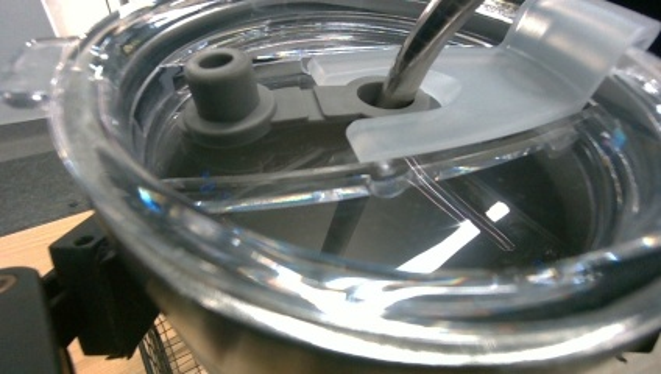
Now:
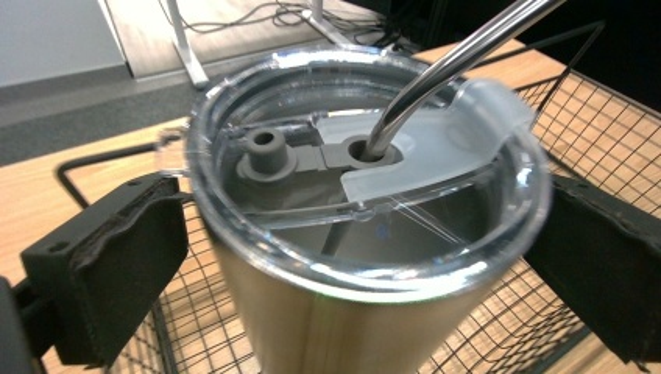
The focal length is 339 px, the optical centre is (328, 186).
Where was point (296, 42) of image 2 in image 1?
hidden
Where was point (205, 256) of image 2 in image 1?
hidden
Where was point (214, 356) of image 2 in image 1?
out of view
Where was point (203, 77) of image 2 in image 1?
hidden
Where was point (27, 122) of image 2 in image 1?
out of view
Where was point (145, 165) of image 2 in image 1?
hidden
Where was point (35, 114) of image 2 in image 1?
out of view
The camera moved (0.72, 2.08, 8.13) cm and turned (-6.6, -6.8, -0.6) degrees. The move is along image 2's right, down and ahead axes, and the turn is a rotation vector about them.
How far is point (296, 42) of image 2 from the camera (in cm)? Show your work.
In image 1: hidden, so can't triangulate
Depth ≈ 178.2 cm
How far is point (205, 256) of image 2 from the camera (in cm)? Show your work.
In image 1: hidden, so can't triangulate
Depth ≈ 24.0 cm
